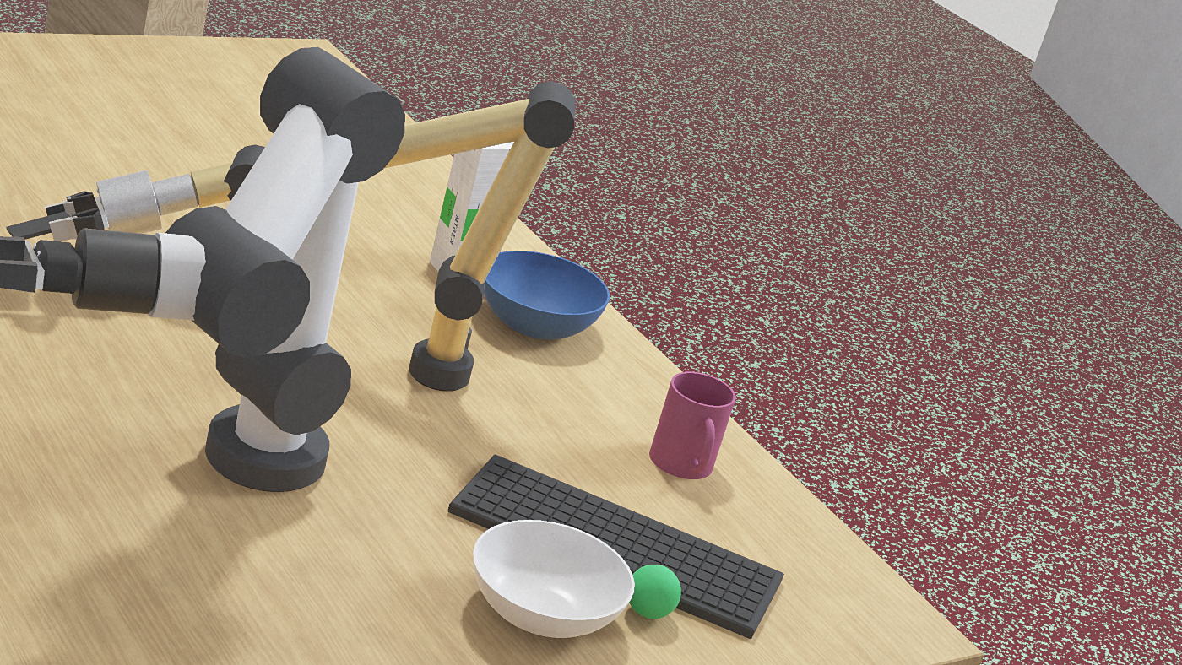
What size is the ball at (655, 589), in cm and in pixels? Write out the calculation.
Actual span ≈ 5.5 cm
Endpoints: (652, 617), (659, 565)
Span in the image = √((659 - 652)² + (617 - 565)²) = 52 px
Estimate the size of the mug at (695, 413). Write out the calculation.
Actual span ≈ 13.0 cm
Endpoints: (675, 476), (708, 375)
Span in the image = √((708 - 675)² + (476 - 375)²) = 106 px
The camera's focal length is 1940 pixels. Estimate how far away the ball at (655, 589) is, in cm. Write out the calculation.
Depth = focal length · actual span / span in the image = 1940 · 5.5 / 52 = 205.2 cm
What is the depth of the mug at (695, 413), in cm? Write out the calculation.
Depth = focal length · actual span / span in the image = 1940 · 13.0 / 106 = 237.9 cm
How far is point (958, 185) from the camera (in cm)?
612.0
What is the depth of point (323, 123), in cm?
187.0
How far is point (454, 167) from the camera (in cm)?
257.5
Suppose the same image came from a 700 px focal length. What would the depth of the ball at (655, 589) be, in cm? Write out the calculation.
Depth = focal length · actual span / span in the image = 700 · 5.5 / 52 = 74.0 cm
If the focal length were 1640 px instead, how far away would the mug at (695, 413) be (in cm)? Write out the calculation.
Depth = focal length · actual span / span in the image = 1640 · 13.0 / 106 = 201.1 cm
